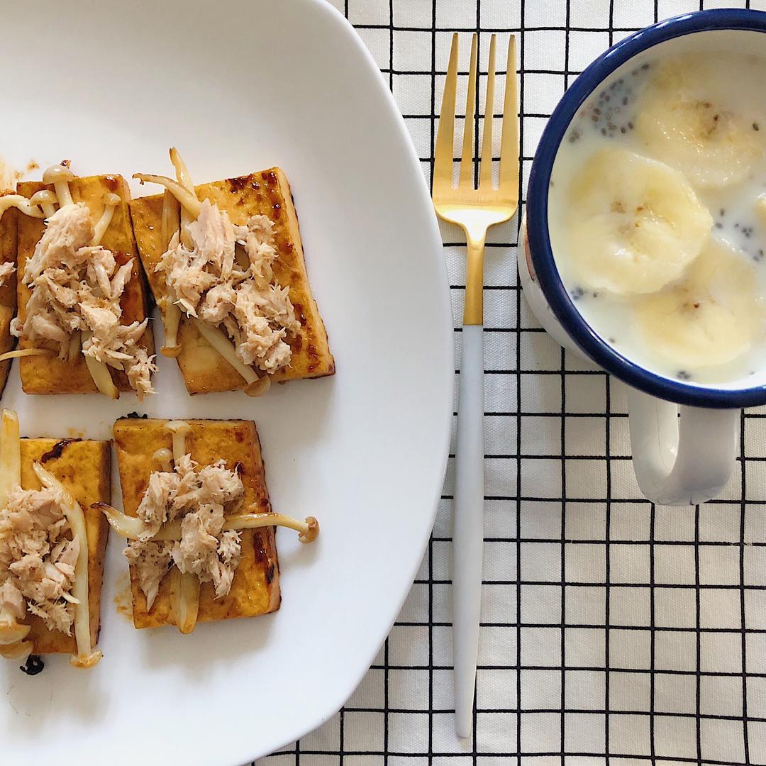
what depth is the white fork handle at (467, 524) at
Use m. A rough figure will do. Number only.
0.34
what depth is the pan-fried tofu slice at (285, 274) at
Use m. A rough figure will do. Number only.
0.34
what depth is the gold fork at
Use m. A rough figure will do. Number only.
0.34
what depth is the enoki mushroom at (173, 530) at
Use m. A rough figure will do. Number only.
0.34
what depth is pixel (490, 123) at
Use m. A rough figure will do. Number only.
0.34
